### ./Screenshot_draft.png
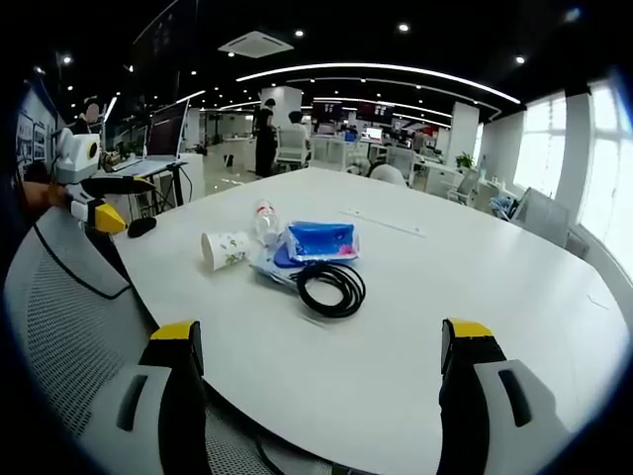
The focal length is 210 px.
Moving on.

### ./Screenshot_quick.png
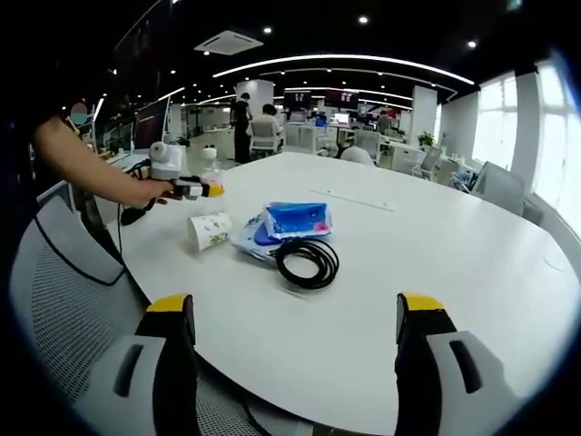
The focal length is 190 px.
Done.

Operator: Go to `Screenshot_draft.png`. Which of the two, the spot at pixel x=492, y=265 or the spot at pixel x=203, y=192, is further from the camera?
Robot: The spot at pixel x=203, y=192
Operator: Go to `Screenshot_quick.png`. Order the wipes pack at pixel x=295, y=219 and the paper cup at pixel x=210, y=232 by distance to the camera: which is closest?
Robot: The paper cup
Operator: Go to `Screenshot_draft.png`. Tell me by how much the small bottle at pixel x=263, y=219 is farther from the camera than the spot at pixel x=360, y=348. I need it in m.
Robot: 0.205 m
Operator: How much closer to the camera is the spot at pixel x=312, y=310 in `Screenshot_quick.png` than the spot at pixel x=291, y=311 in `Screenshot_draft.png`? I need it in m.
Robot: 0.040 m
